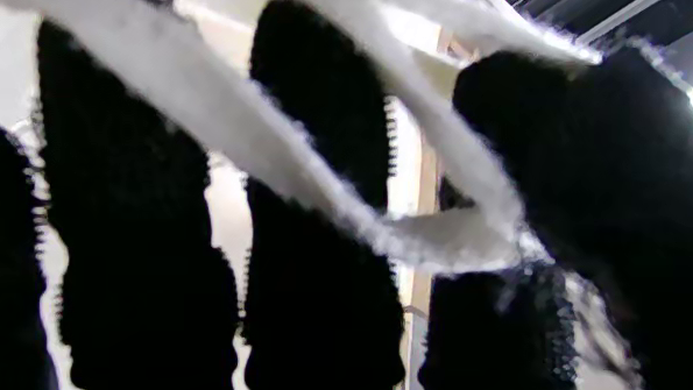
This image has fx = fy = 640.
Operator: Given 150 mm, is the spot at pixel x=131, y=197 nearer the camera than that? Return a boolean.
Robot: True
Operator: depth from camera for the spot at pixel x=372, y=111
Robot: Around 87 mm.
Operator: How far is the spot at pixel x=157, y=108 from me, looking through this camera?
Robot: That's 81 mm.
Operator: quick q: the spot at pixel x=65, y=73 under 50 mm from the cam? Return a boolean.
Robot: False
Operator: Does the spot at pixel x=149, y=196 sit beyond the 110 mm mark from the camera? Return a boolean.
Robot: False
